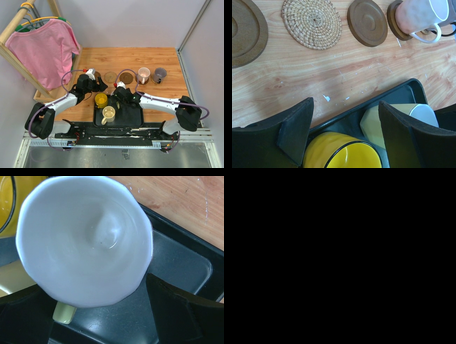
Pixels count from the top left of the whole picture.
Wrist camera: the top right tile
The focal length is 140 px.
Measured against the claw, the dark coaster at pixel 242,32 lies left.
The axial distance from the jaws to the dark coaster at pixel 242,32 is 3.3 inches.
